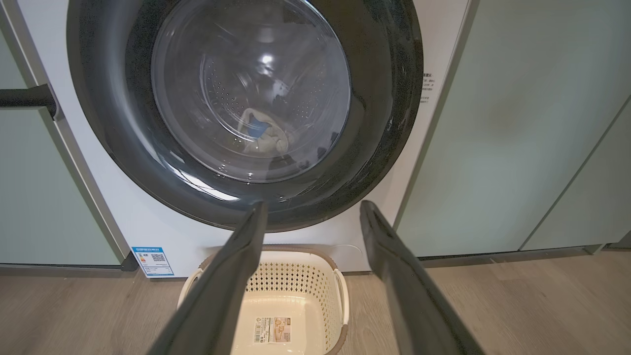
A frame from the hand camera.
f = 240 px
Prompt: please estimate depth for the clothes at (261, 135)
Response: Estimated at 42.2 cm.

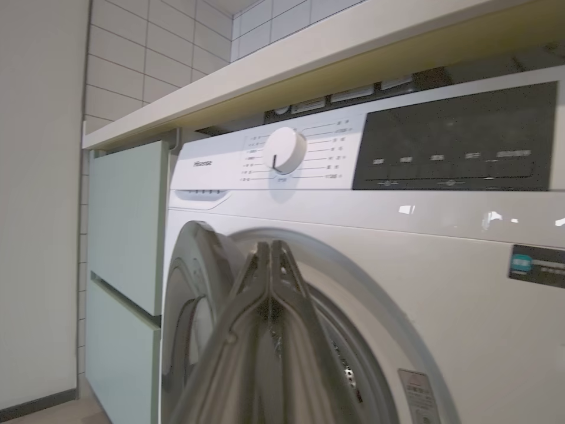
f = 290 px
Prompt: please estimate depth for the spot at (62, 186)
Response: Estimated at 92.2 cm.

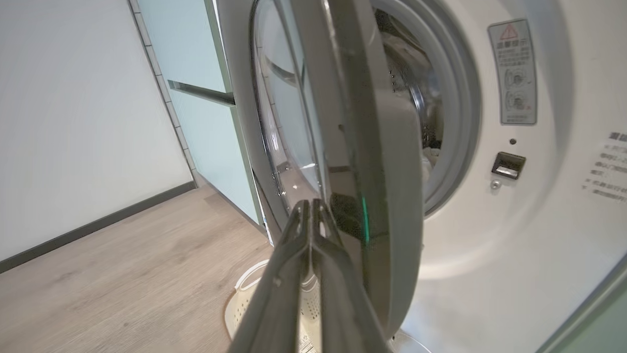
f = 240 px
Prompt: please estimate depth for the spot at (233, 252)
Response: Estimated at 82.1 cm.

